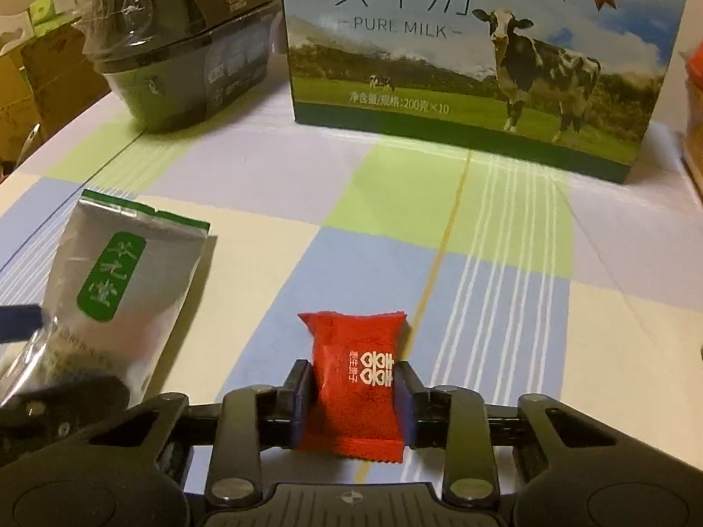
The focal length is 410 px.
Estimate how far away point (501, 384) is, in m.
0.166
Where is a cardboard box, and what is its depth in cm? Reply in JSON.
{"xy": [45, 82], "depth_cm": 70.0}
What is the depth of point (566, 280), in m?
0.203
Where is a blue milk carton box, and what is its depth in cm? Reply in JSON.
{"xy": [508, 25], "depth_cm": 20.9}
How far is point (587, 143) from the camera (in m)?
0.248
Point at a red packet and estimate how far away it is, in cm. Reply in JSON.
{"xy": [353, 421], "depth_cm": 13.3}
